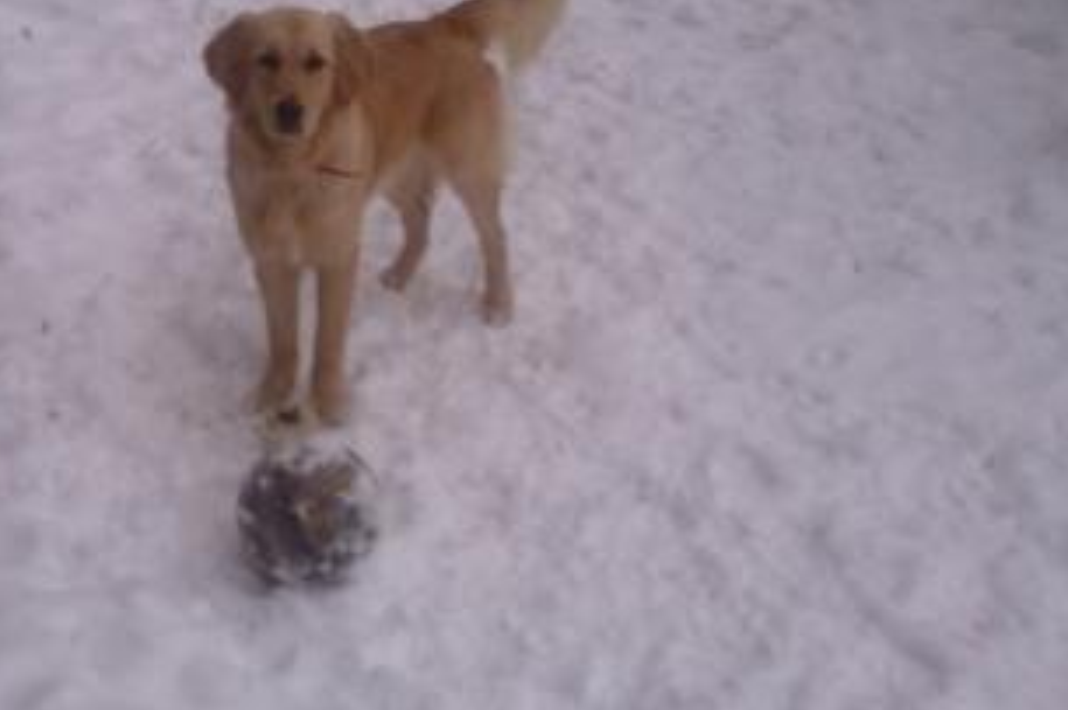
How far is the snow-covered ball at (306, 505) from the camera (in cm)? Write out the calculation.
Opposite edges: (306, 441), (306, 584)
Real size ≈ 29.3 cm
Apparent size = 584 - 441 = 143 px
Focal length ≈ 1510 px
Depth = focal length * real size / apparent size = 1510 * 29.3 / 143 = 309.4 cm
